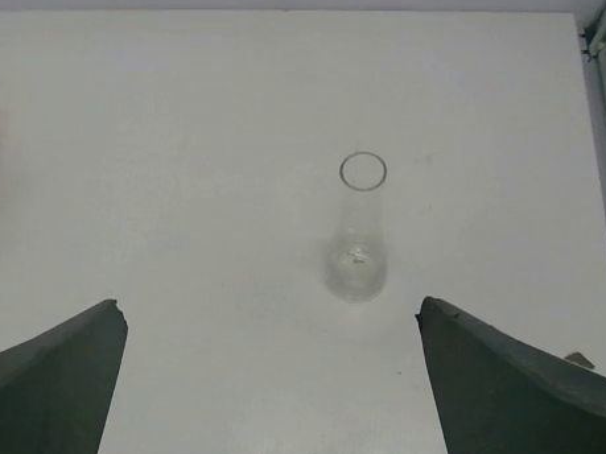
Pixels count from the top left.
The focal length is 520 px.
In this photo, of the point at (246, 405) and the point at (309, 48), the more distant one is the point at (309, 48).
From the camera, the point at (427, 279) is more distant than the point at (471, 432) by 484 mm.
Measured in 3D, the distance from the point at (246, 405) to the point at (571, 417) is 493 mm.
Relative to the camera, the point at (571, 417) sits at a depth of 75 mm.
